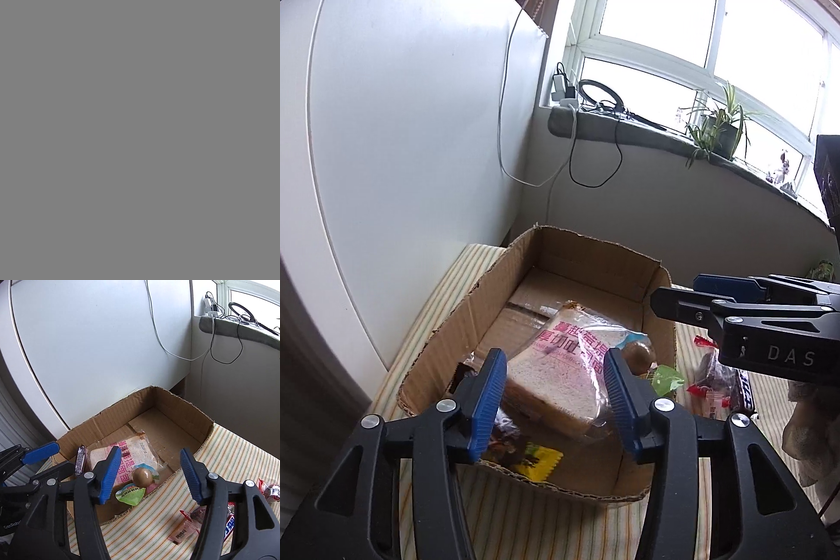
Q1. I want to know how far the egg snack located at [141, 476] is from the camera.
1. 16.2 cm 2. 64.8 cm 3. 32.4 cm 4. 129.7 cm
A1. 1

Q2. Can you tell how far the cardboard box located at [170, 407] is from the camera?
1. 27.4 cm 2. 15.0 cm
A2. 1

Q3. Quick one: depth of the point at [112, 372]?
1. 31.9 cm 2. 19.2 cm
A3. 1

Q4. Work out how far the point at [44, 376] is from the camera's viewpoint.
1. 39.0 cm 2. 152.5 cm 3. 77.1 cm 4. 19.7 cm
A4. 4

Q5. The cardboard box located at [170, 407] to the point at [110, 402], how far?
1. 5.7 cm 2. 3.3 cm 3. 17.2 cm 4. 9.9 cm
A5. 3

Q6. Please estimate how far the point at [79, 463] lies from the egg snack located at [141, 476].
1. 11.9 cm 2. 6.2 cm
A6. 1

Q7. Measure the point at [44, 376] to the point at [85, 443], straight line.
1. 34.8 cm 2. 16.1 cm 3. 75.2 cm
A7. 2

